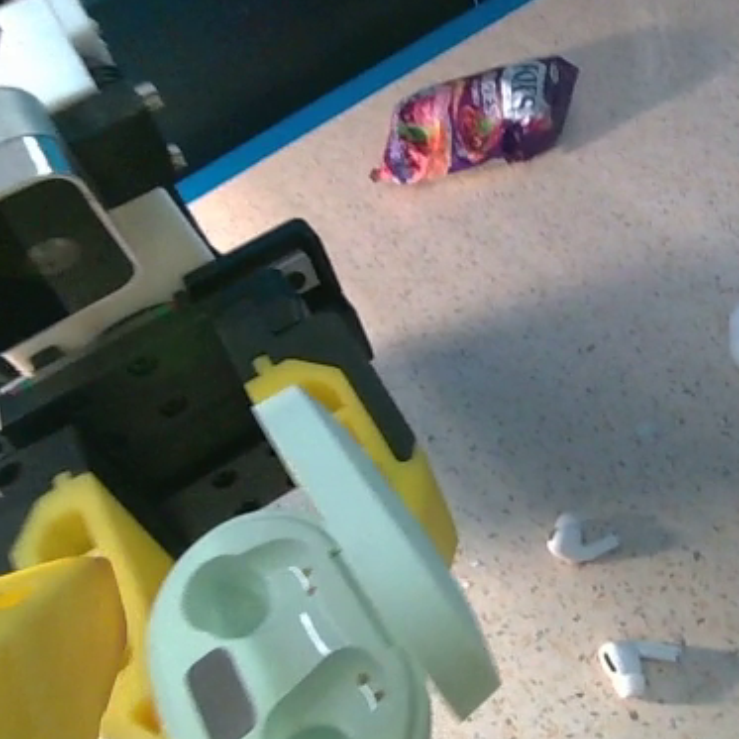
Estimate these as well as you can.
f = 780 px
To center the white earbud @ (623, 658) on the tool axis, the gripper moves 7.3 cm right and 19.5 cm down.
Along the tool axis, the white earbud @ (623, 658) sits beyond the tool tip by 15.2 cm.
